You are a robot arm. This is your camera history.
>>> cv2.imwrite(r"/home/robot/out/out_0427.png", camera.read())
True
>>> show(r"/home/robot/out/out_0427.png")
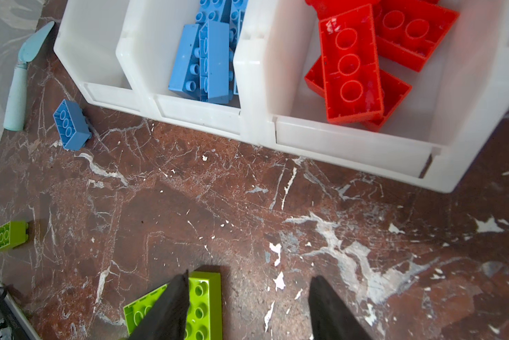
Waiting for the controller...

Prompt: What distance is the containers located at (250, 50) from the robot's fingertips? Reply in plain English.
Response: 12 cm away.

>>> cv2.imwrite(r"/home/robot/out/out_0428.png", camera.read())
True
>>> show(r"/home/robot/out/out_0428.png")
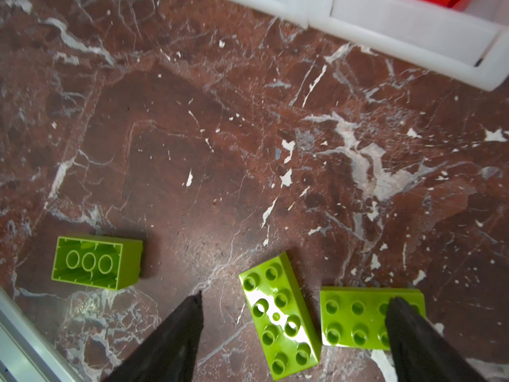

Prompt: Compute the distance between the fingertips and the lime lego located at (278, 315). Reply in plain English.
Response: approx 7 cm

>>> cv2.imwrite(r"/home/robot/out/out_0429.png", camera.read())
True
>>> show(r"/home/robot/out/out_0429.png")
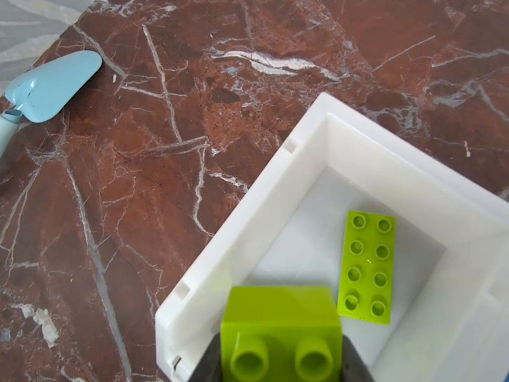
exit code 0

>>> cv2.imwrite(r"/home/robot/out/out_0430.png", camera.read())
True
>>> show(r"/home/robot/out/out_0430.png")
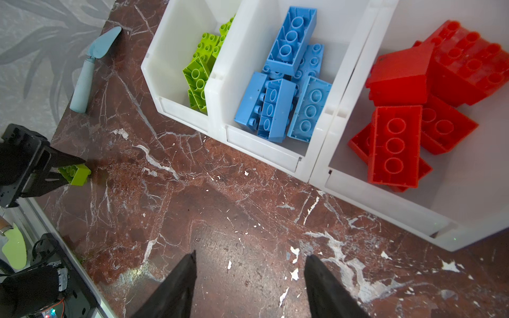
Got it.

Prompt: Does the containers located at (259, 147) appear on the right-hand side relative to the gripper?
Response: yes

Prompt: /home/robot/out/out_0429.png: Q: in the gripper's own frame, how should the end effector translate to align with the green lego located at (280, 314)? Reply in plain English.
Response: The move is 0 cm to the right and 2 cm up.

